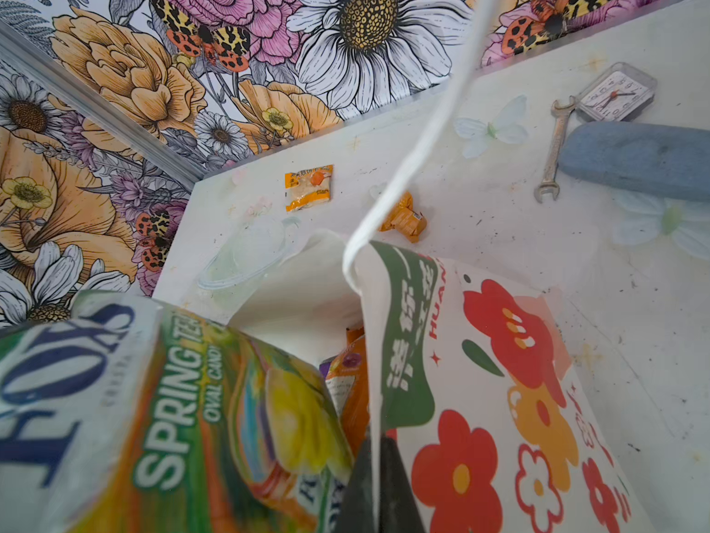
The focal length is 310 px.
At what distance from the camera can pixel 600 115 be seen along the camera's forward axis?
0.344 metres

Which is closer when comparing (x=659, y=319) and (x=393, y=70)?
(x=659, y=319)

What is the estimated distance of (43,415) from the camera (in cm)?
6.9

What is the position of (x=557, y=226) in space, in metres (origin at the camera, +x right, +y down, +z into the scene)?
(0.235, -0.042, 0.342)

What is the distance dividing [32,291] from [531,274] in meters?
0.867

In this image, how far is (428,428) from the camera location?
10.4 centimetres

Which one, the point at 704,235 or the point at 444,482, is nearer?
the point at 444,482

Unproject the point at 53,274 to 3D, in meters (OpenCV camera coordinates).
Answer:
(-0.598, 0.014, 0.663)

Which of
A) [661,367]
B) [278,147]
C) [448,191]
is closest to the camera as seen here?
[661,367]

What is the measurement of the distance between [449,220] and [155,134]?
0.777m

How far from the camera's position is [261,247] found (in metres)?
0.616

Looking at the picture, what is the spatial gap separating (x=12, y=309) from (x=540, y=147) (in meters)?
0.920

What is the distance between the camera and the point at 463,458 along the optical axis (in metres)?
0.106

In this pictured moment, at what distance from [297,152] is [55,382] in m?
0.671

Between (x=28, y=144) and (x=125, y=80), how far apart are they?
0.212 meters

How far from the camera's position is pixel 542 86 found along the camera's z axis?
42.9cm

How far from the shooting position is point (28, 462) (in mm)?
63

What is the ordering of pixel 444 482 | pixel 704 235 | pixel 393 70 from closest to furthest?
1. pixel 444 482
2. pixel 704 235
3. pixel 393 70

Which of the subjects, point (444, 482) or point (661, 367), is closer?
point (444, 482)

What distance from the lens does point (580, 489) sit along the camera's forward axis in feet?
0.456

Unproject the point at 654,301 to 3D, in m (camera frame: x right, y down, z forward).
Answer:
(0.284, 0.031, 0.270)

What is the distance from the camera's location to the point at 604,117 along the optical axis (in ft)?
1.120

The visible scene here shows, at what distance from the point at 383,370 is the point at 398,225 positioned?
35.7cm
